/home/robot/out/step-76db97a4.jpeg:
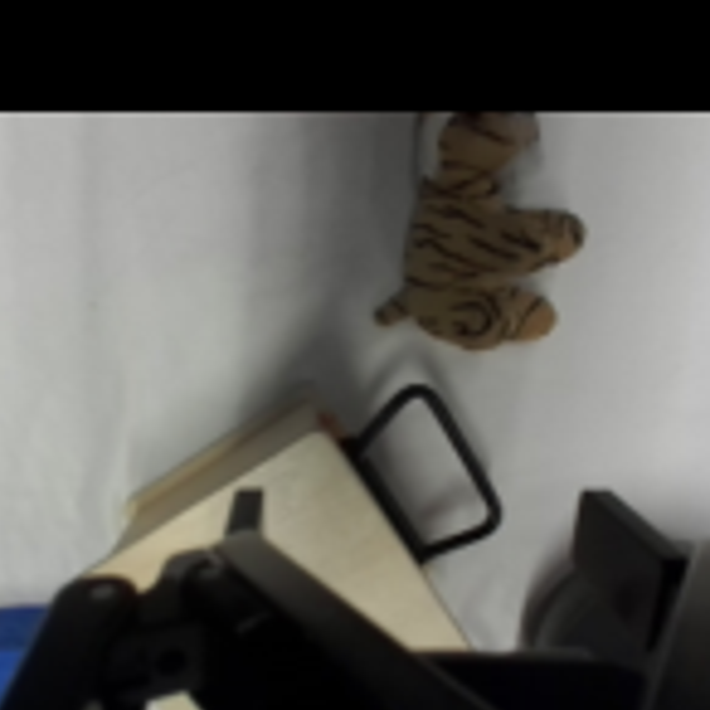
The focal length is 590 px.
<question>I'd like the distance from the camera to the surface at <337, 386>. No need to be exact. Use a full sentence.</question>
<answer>The distance between the camera and the surface at <337, 386> comes out to 15 in.</answer>
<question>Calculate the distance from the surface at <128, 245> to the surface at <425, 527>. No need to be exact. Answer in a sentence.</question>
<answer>distance from the surface at <128, 245> to the surface at <425, 527> is roughly 10 in</answer>
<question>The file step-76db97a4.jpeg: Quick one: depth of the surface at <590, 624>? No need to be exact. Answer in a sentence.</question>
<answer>The distance from the camera to the surface at <590, 624> is 14 in.</answer>
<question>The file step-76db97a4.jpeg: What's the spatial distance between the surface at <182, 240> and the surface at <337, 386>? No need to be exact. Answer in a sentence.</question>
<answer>distance from the surface at <182, 240> to the surface at <337, 386> is roughly 5 in</answer>
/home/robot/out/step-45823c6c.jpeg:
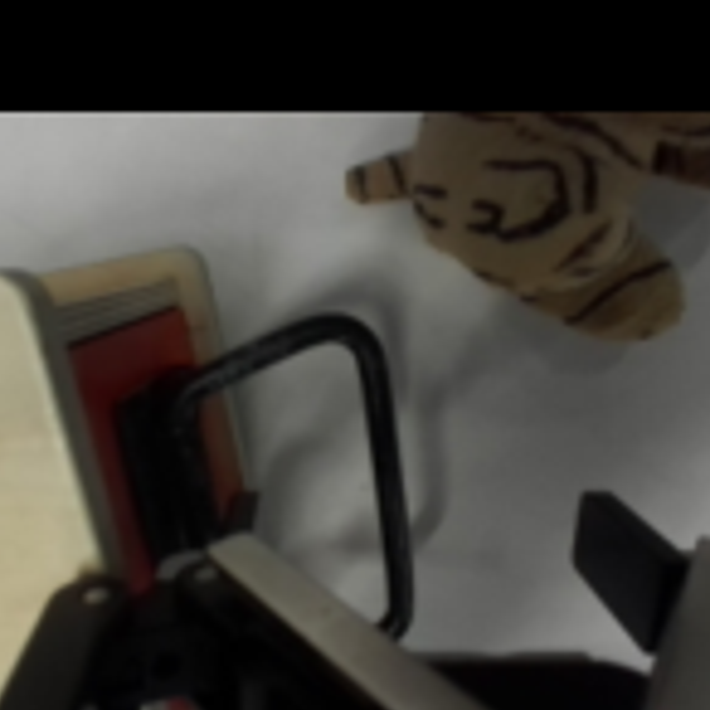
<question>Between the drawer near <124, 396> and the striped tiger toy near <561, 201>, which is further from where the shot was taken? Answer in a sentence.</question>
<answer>Between the striped tiger toy near <561, 201> and the drawer near <124, 396>, the object deeper in the scene is the drawer.</answer>
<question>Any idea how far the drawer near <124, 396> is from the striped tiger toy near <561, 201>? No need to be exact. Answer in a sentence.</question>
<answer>The real-world distance between the drawer near <124, 396> and the striped tiger toy near <561, 201> is approximately 4 in.</answer>
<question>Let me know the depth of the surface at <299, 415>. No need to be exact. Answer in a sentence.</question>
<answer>From the lens, the surface at <299, 415> is about 8 in away.</answer>
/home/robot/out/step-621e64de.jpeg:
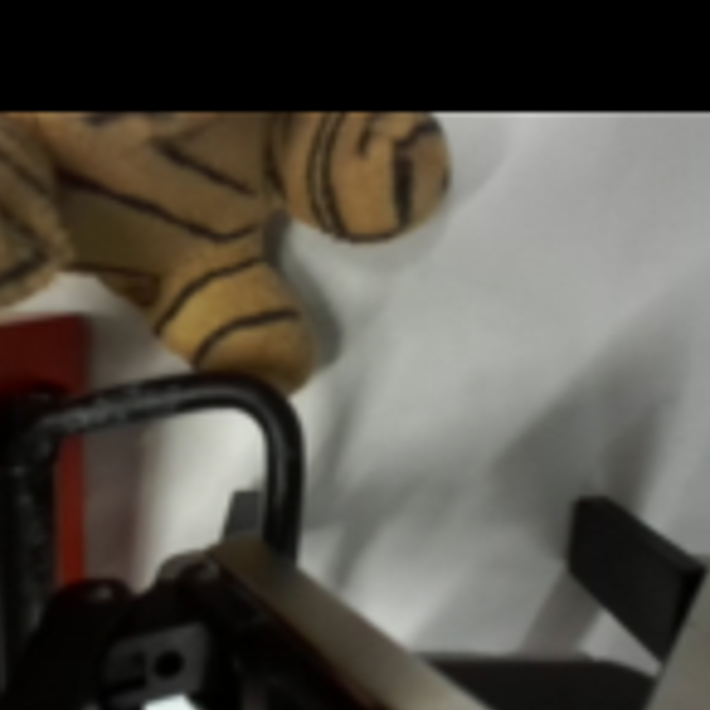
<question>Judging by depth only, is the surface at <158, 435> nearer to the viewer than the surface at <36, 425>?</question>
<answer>No</answer>
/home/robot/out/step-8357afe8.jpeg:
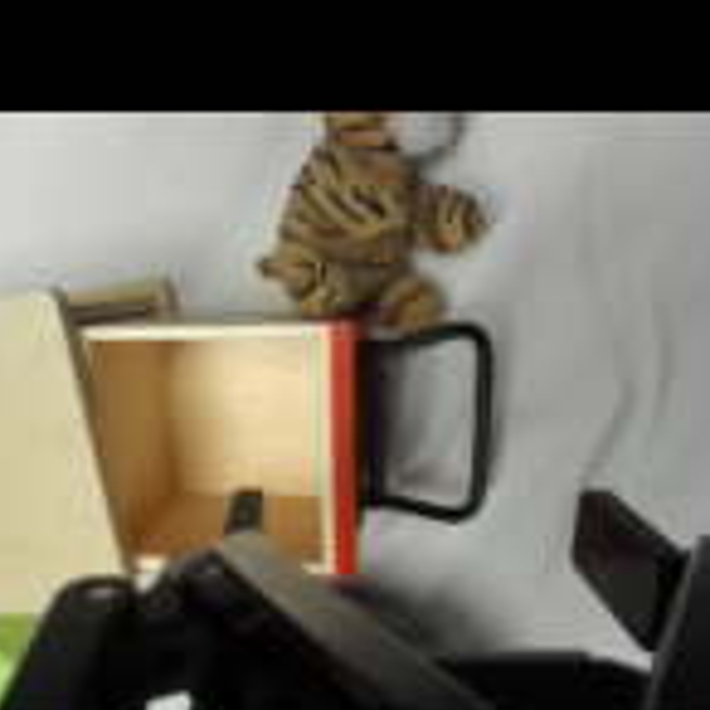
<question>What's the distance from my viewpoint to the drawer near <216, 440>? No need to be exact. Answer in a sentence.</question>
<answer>Seen from the camera, the drawer near <216, 440> lies at a depth of 14 in.</answer>
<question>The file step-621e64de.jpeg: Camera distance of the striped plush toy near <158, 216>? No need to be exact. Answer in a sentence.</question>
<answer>Seen from the camera, the striped plush toy near <158, 216> lies at a depth of 5 in.</answer>
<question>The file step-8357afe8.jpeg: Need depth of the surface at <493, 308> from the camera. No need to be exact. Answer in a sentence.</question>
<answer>The z-distance from the camera to the surface at <493, 308> is 13 in.</answer>
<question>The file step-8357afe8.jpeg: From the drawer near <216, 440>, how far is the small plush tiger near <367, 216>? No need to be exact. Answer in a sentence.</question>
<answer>The straight-line distance between the drawer near <216, 440> and the small plush tiger near <367, 216> is 6 in.</answer>
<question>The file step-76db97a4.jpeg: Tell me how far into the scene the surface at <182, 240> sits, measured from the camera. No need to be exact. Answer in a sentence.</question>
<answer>Looking through the camera, the surface at <182, 240> is about 14 in away.</answer>
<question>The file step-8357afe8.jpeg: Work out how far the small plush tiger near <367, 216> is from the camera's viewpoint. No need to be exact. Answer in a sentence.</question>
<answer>Looking through the camera, the small plush tiger near <367, 216> is about 11 in away.</answer>
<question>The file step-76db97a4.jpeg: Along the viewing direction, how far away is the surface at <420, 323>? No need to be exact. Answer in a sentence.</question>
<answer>Seen from the camera, the surface at <420, 323> lies at a depth of 13 in.</answer>
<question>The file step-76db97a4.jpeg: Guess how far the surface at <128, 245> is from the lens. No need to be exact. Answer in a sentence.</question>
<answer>The estimated depth of the surface at <128, 245> from the camera is 14 in.</answer>
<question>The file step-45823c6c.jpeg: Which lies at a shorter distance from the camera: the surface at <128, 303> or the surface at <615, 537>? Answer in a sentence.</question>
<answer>Out of the surface at <128, 303> and the surface at <615, 537>, closest to the camera is the surface at <615, 537>.</answer>
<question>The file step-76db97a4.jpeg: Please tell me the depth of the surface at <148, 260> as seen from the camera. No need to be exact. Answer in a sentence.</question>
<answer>From the lens, the surface at <148, 260> is about 14 in away.</answer>
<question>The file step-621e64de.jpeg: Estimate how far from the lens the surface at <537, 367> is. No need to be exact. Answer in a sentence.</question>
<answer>The camera sees the surface at <537, 367> at a depth of 6 in.</answer>
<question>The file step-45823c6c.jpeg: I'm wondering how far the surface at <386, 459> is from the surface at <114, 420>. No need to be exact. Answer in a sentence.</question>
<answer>The segment joining the surface at <114, 420> and the surface at <386, 459> has a length of 3 in.</answer>
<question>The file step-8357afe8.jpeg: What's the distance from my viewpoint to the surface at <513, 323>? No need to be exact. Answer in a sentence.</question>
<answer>The camera sees the surface at <513, 323> at a depth of 13 in.</answer>
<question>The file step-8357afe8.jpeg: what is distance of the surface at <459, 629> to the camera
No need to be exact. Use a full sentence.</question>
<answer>The distance between the camera and the surface at <459, 629> comes out to 14 in.</answer>
